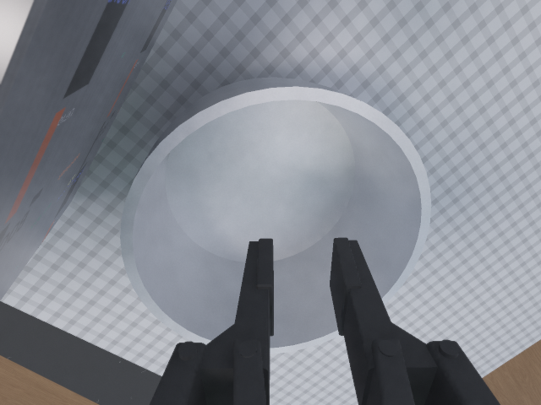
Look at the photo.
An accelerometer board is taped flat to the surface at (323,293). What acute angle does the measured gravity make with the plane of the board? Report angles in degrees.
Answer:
5 deg
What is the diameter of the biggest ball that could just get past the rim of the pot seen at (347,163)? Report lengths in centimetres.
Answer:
12.7 cm
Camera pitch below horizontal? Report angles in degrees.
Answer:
61 deg
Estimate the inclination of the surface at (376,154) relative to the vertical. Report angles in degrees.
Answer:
7 deg
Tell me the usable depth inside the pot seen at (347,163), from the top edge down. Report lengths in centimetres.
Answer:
6.4 cm
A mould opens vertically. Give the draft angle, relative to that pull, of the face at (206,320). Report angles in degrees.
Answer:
3 deg
